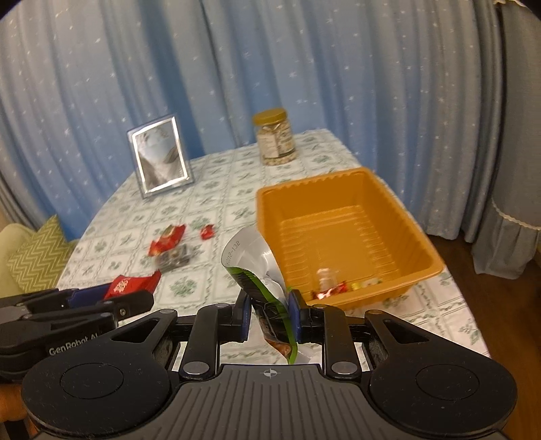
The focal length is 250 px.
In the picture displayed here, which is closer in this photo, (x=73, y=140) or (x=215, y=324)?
(x=215, y=324)

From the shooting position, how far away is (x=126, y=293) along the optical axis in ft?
0.585

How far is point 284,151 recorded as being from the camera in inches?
25.36

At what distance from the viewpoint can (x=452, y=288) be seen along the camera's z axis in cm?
27.3

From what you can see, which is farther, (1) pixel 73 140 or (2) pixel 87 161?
(2) pixel 87 161

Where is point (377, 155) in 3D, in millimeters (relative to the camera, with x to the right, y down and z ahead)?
(468, -342, 997)

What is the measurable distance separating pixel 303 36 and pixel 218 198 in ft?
1.989

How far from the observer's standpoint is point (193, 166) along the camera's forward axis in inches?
32.08

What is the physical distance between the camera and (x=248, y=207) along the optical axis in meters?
0.530

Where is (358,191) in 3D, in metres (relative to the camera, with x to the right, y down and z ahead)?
(0.164, -0.080, 0.445)

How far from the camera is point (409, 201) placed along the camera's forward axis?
115.3 centimetres

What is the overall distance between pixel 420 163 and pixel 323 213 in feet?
2.964

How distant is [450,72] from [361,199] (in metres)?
0.933

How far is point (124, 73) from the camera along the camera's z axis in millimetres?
687

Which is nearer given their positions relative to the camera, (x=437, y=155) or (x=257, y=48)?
(x=257, y=48)

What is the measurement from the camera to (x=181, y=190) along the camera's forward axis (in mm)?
687

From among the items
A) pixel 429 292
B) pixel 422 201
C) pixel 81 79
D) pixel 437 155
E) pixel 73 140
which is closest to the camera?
pixel 429 292

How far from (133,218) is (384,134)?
95.9cm

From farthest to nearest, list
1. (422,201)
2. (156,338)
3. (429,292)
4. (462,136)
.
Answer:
(422,201) → (462,136) → (429,292) → (156,338)

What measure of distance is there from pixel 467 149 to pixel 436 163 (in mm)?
191

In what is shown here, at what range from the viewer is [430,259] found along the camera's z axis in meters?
0.247

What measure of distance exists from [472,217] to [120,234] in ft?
5.165

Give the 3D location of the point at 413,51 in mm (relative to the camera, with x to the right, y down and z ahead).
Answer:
(553, -702, 667)
